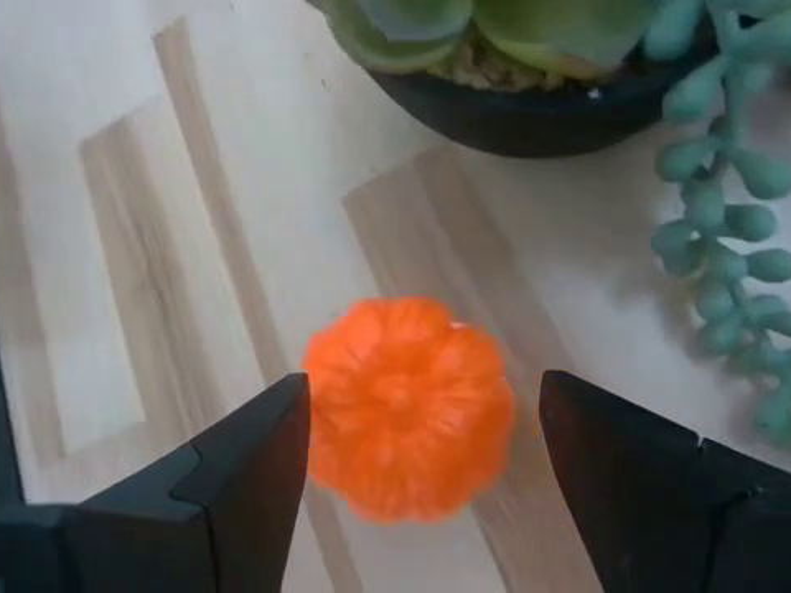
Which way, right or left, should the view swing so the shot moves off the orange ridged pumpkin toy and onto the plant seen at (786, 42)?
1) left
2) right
2
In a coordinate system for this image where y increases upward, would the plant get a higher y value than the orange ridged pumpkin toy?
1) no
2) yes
2
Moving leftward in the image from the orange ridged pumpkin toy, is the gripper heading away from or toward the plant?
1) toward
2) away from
2
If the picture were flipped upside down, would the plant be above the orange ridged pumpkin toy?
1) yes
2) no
2
